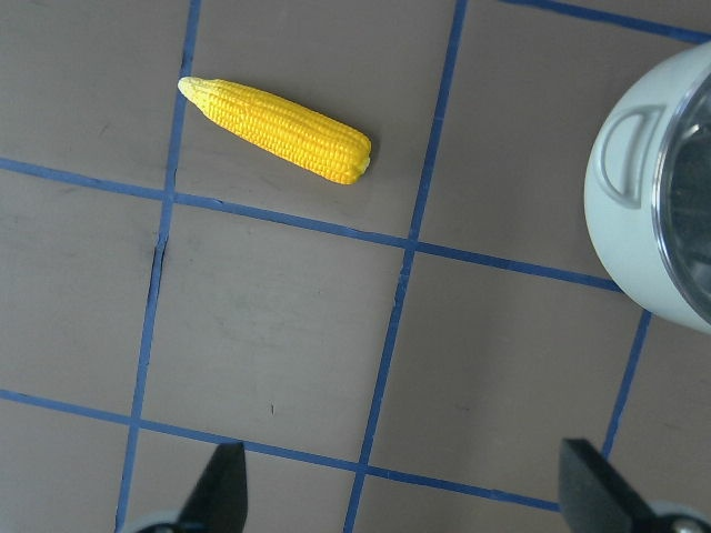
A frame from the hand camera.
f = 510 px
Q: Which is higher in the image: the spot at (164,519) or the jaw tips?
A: the jaw tips
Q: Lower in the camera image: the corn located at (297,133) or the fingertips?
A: the fingertips
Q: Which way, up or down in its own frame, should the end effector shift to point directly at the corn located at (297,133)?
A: up
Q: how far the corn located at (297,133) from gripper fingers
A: 33.6 centimeters
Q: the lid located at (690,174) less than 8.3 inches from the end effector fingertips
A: no
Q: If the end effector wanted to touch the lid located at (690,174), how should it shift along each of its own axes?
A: right 27.6 centimeters; up 10.8 centimeters; forward 29.6 centimeters
